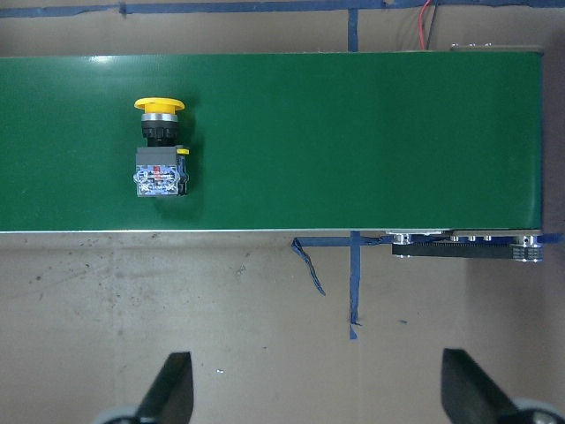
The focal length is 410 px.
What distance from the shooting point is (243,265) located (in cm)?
42.5

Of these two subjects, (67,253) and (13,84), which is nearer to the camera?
(13,84)

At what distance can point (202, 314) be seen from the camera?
16.79 inches

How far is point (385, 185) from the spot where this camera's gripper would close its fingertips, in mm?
220

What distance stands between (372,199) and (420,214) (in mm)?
43

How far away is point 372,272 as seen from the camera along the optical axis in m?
0.424

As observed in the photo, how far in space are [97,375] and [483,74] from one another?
471 millimetres

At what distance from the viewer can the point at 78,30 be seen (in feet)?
1.376

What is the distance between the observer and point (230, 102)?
0.352m

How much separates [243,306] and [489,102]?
30.0 centimetres

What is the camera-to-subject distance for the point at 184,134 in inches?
13.90

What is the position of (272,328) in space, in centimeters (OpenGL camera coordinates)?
(-1.2, -12.0, -42.6)

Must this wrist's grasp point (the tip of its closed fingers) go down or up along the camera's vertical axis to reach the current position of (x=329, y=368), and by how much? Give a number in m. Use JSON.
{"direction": "down", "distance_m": 0.105}

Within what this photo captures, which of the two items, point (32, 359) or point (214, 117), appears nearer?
point (214, 117)

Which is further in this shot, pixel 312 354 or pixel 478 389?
pixel 312 354

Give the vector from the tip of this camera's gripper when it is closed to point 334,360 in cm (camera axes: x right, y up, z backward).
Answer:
(4.0, -9.7, -26.7)

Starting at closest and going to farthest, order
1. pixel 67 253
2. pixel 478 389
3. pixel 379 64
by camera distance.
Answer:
pixel 478 389 < pixel 379 64 < pixel 67 253

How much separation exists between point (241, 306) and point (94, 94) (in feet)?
0.799

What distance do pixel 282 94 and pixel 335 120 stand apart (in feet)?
0.163

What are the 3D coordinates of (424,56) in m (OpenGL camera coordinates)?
(0.118, 0.131, -0.346)

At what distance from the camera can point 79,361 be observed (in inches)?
16.87

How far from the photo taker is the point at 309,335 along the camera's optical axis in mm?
426

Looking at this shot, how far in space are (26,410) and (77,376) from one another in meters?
0.067

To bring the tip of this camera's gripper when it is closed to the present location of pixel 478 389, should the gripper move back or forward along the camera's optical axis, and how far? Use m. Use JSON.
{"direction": "back", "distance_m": 0.043}

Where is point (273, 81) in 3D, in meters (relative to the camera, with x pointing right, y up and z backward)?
(-0.009, 0.111, -0.350)

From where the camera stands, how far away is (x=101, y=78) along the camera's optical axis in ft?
1.156

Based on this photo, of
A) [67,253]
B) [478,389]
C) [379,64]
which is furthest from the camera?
[67,253]
